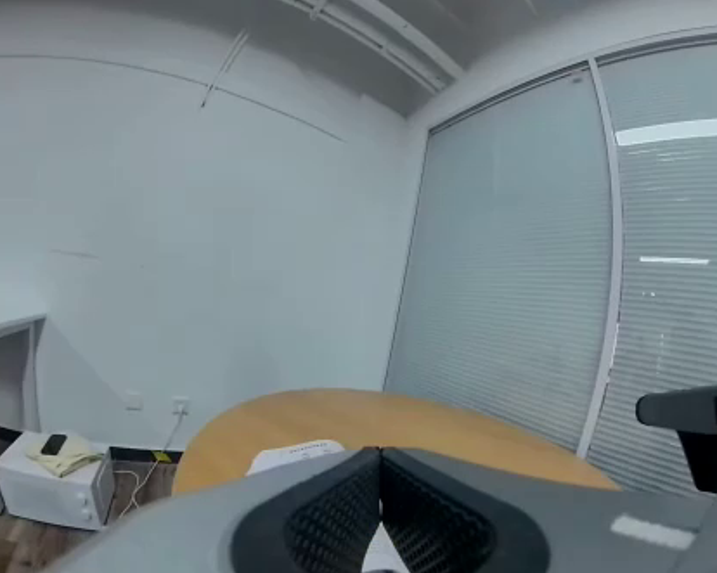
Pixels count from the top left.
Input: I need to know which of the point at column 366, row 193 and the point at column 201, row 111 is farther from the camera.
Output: The point at column 366, row 193, I'd say.
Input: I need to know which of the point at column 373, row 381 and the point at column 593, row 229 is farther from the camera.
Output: The point at column 373, row 381, I'd say.
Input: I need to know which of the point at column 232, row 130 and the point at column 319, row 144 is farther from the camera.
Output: The point at column 319, row 144, I'd say.
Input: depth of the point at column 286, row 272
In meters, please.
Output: About 1.48 m.
